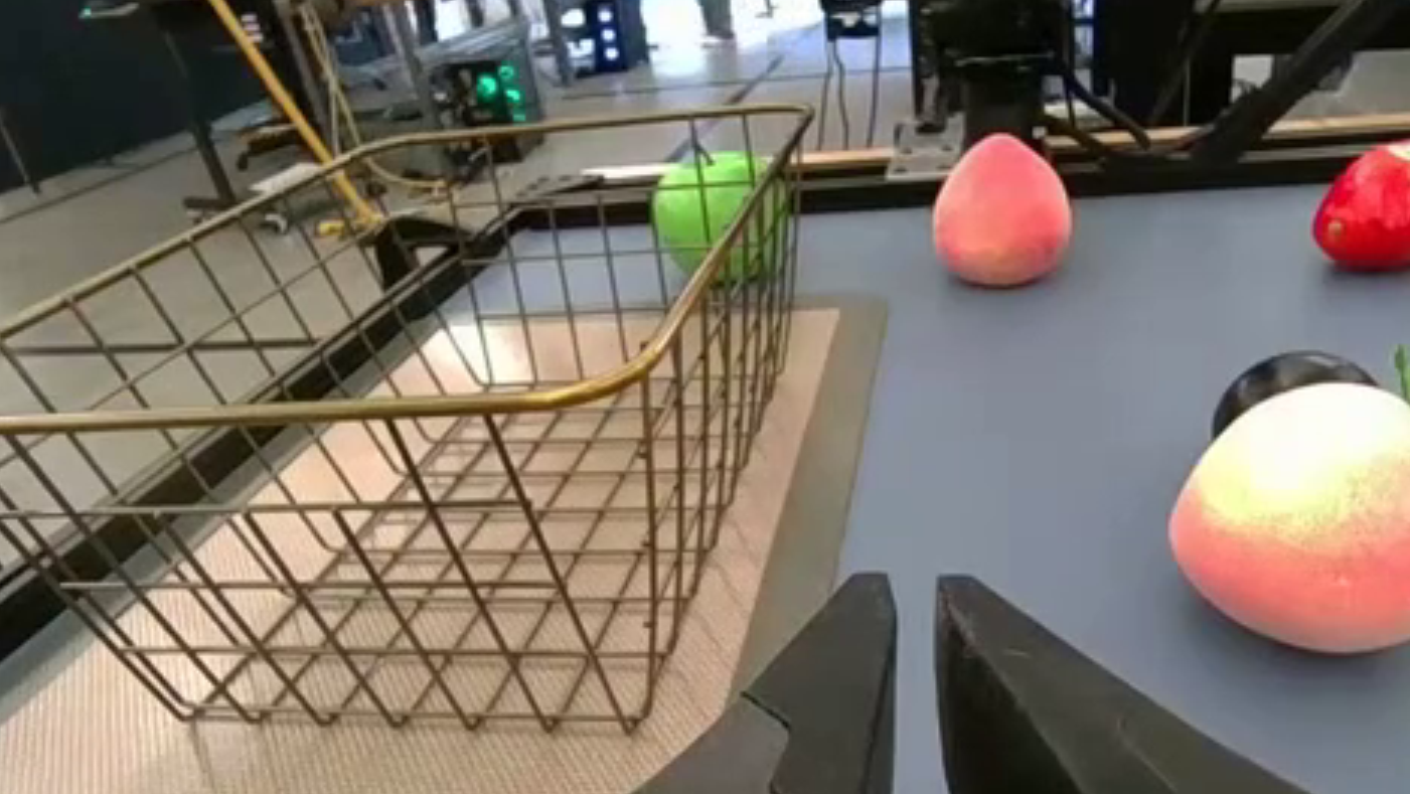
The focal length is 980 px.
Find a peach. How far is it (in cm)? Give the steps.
Pixel: (1000, 200)
Edges: (963, 279), (1044, 159)
Apparent span = √((1044 - 963)² + (279 - 159)²) = 145 px
True span ≈ 7.9 cm
Distance = focal length × true span / apparent span = 980 × 7.9 / 145 = 53.4 cm
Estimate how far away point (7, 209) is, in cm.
447.2
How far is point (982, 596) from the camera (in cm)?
9.9
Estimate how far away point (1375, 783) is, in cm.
25.7
